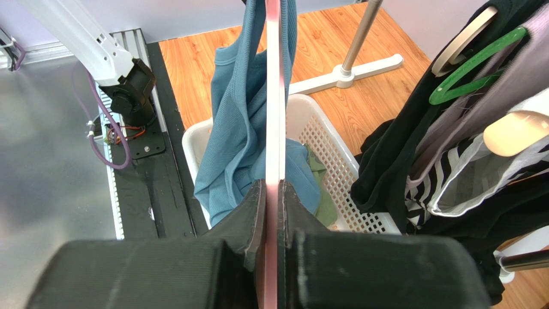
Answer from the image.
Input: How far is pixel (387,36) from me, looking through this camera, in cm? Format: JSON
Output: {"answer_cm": 82.6}
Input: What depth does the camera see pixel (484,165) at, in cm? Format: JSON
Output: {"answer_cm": 26.1}
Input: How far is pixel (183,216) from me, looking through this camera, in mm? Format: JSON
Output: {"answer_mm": 520}
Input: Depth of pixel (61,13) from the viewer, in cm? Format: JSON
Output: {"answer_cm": 37.5}
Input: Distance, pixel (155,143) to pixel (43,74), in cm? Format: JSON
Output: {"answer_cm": 35.3}
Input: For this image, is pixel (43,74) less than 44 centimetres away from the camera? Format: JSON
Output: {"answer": false}
